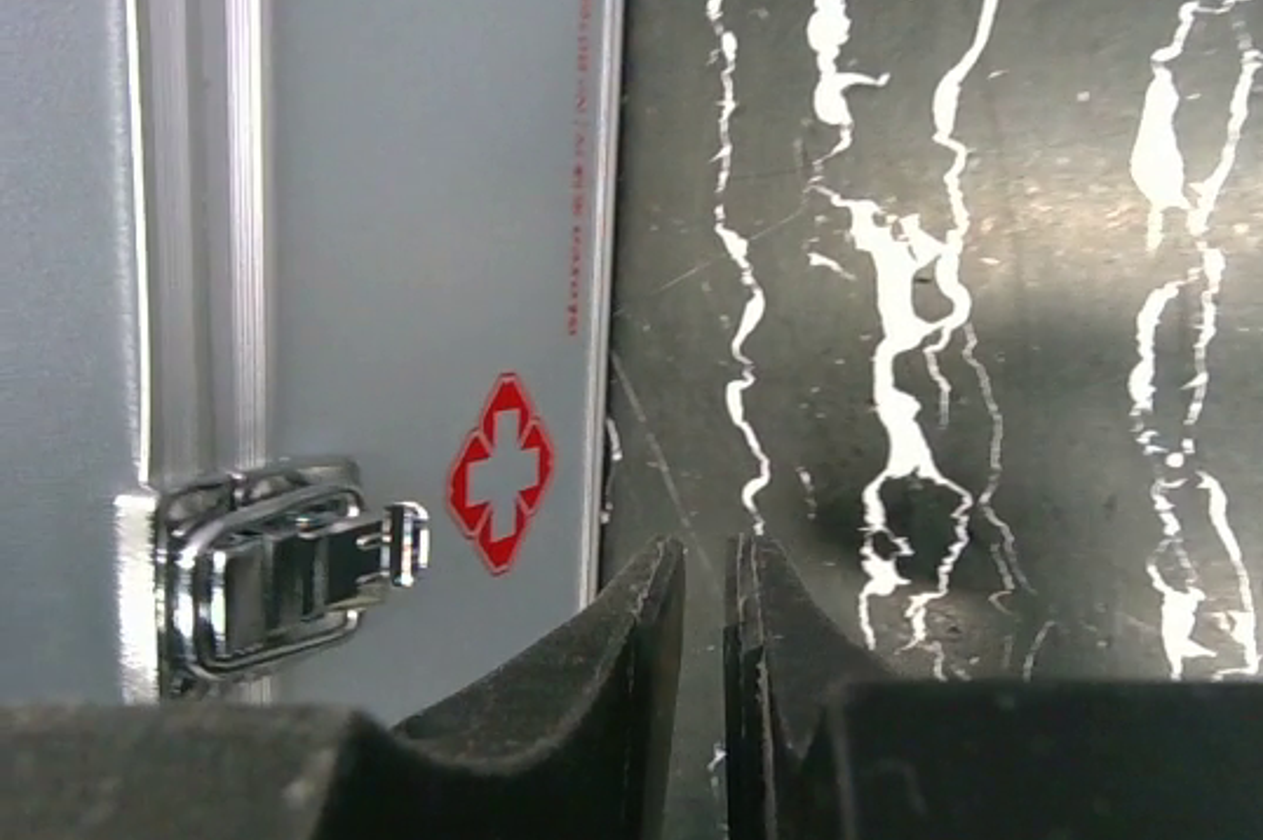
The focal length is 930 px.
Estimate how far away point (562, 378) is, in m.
0.205
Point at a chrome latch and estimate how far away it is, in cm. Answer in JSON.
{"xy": [273, 557], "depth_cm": 12.0}
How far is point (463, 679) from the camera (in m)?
0.183
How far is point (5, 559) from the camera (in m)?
0.094
